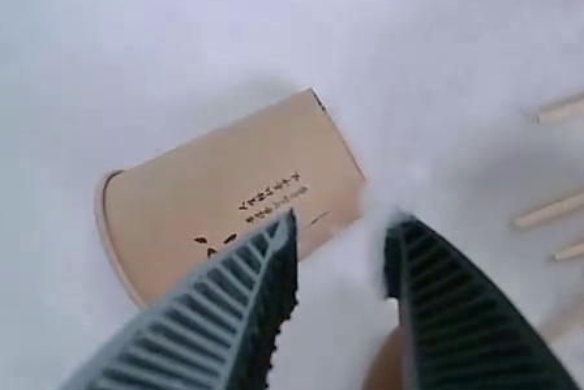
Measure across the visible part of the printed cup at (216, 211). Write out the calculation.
Physical span ≈ 8.4 cm
Edges: (110, 257), (352, 154)
Span in pixels = √((352 - 110)² + (257 - 154)²) = 263 px
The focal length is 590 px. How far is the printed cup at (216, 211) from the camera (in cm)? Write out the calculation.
Distance = focal length · physical span / span in pixels = 590 · 8.4 / 263 = 18.8 cm
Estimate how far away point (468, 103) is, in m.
0.241
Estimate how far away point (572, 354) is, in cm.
24.5
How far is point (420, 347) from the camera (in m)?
0.095
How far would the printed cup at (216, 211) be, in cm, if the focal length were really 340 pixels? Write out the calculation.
Distance = focal length · physical span / span in pixels = 340 · 8.4 / 263 = 10.9 cm
